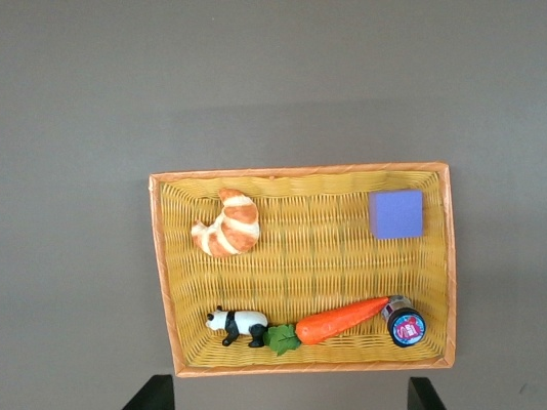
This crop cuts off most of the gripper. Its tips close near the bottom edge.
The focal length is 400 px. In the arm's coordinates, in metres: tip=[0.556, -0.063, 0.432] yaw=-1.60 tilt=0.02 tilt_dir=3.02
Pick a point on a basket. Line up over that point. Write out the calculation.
Basket: pixel (318, 260)
Going straight down, the gripper lands at: (309, 259)
Error right in the image: about 0.012 m
Error up in the image: about -0.003 m
Image right, in the arm's axes = (cos(yaw), sin(yaw)) = (cos(-1.60), sin(-1.60)) = (-0.029, -1.000)
Image up, in the arm's axes = (-sin(yaw), cos(yaw)) = (1.000, -0.029)
Move = error right * image right + error up * image up = 0.012 * (-0.029, -1.000) + (-0.003) * (1.000, -0.029) = (-0.003, -0.012) m
Goal = tip + move = (0.556, -0.063) + (-0.003, -0.012) = (0.553, -0.075) m
Length of the move = sqrt((-0.003)^2 + (-0.012)^2) = 0.012 m
Lined up to begin with (within 0.02 m)? 0.012 < 0.02, so yes
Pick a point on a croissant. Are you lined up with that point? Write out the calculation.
Croissant: pixel (234, 233)
Going straight down, the gripper lands at: (309, 259)
Error right in the image: about -0.101 m
Error up in the image: about 0.045 m
Image right, in the arm's axes = (cos(yaw), sin(yaw)) = (cos(-1.60), sin(-1.60)) = (-0.029, -1.000)
Image up, in the arm's axes = (-sin(yaw), cos(yaw)) = (1.000, -0.029)
Move = error right * image right + error up * image up = -0.101 * (-0.029, -1.000) + 0.045 * (1.000, -0.029) = (0.048, 0.100) m
Goal = tip + move = (0.556, -0.063) + (0.048, 0.100) = (0.604, 0.037) m
Length of the move = sqrt(0.048^2 + 0.100^2) = 0.111 m
Lined up (within 0.02 m)? 0.111 >= 0.02, so no
